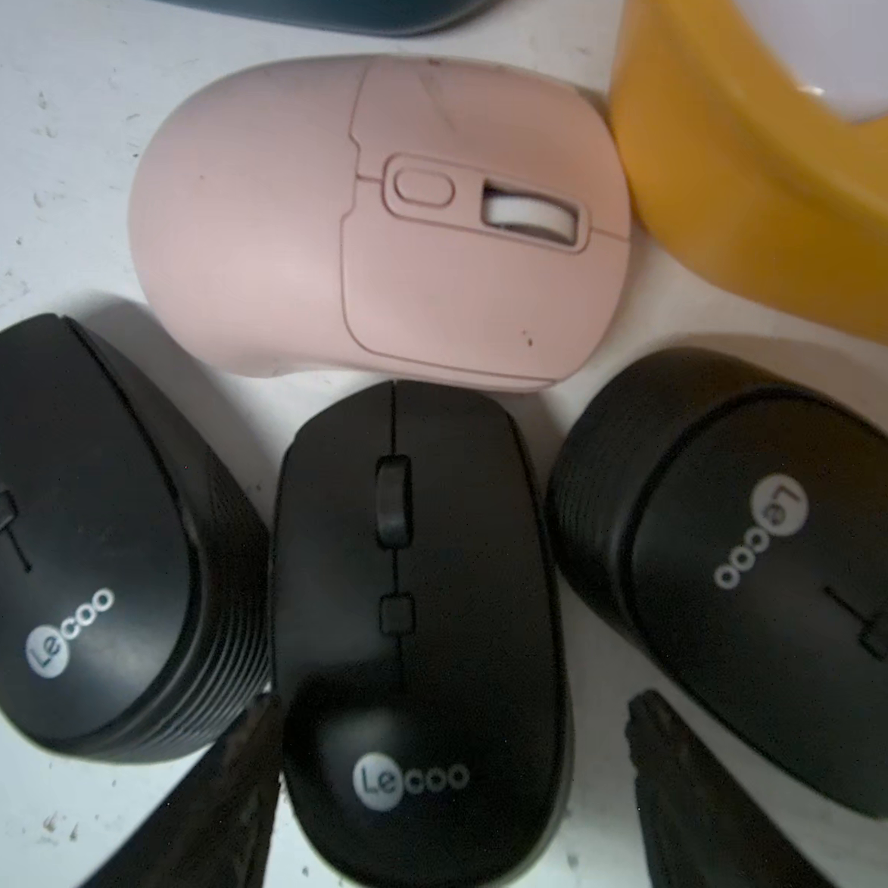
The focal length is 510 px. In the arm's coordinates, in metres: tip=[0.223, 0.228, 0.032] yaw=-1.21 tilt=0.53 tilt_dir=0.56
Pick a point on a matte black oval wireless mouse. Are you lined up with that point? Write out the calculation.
Matte black oval wireless mouse: at (412, 576)
Spot straight below the gripper: (462, 718)
Error right in the picture ≈ -0.009 m
Error up in the picture ≈ 0.025 m
Picture right, in the arm's axes = (cos(yaw), sin(yaw)) = (cos(-1.21), sin(-1.21)) = (0.353, -0.936)
Picture up, in the arm's axes = (-sin(yaw), cos(yaw)) = (0.936, 0.353)
Move = error right × picture right + error up × picture up = -0.009 × (0.353, -0.936) + 0.025 × (0.936, 0.353) = (0.020, 0.017) m
Goal = tip + move = (0.223, 0.228) + (0.020, 0.017) = (0.243, 0.245) m
Length of the move = √(0.020² + 0.017²) = 0.026 m
Lined up (within 0.02 m)? 0.026 ≥ 0.02, so no
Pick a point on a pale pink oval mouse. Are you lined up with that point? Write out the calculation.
Pale pink oval mouse: at (383, 223)
Spot straight below the gripper: (462, 718)
Error right in the picture ≈ -0.013 m
Error up in the picture ≈ 0.083 m
Picture right, in the arm's axes = (cos(yaw), sin(yaw)) = (cos(-1.21), sin(-1.21)) = (0.353, -0.936)
Picture up, in the arm's axes = (-sin(yaw), cos(yaw)) = (0.936, 0.353)
Move = error right × picture right + error up × picture up = -0.013 × (0.353, -0.936) + 0.083 × (0.936, 0.353) = (0.073, 0.041) m
Goal = tip + move = (0.223, 0.228) + (0.073, 0.041) = (0.296, 0.269) m
Length of the move = √(0.073² + 0.041²) = 0.084 m
Lined up (within 0.02 m)? 0.084 ≥ 0.02, so no
